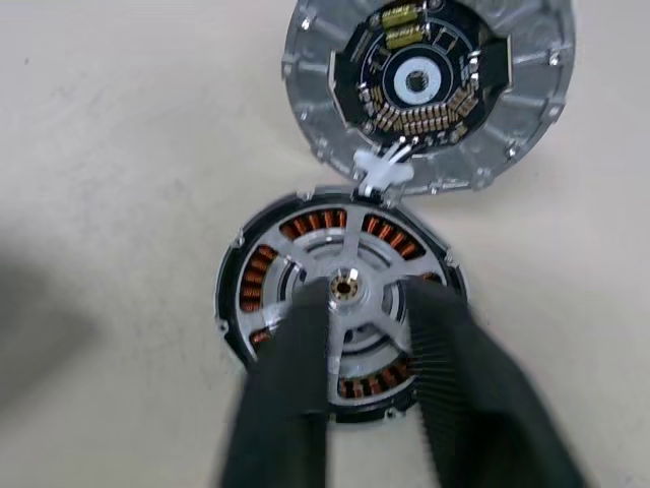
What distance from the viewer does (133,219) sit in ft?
0.60

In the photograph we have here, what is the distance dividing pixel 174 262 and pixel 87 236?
1.68 inches

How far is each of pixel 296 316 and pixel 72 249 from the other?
0.459 ft

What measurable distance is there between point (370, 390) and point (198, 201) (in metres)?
0.12

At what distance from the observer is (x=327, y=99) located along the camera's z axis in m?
0.15

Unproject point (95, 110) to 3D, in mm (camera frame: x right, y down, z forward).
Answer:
(-121, -71, 214)

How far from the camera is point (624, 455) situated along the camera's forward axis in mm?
148

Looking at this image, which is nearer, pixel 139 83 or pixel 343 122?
pixel 343 122

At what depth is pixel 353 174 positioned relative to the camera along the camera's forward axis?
0.16 meters

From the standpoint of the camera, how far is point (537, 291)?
17.7 centimetres

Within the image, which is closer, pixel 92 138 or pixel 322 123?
pixel 322 123

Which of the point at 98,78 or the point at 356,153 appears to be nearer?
the point at 356,153

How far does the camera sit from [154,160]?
199 millimetres

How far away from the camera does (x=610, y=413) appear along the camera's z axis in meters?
0.15

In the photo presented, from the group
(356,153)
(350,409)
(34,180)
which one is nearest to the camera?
(350,409)

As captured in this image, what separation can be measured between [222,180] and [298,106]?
6.3 cm

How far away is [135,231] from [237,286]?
67 millimetres

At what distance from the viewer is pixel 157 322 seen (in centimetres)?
16.3

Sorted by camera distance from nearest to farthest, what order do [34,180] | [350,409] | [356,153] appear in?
[350,409] < [356,153] < [34,180]

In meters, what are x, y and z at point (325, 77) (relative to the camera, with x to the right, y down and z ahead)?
(0.002, -0.058, 0.142)

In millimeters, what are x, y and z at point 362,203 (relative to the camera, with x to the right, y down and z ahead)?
(17, -16, 162)

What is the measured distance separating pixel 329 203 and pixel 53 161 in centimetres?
14.4

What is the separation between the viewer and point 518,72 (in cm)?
12.5
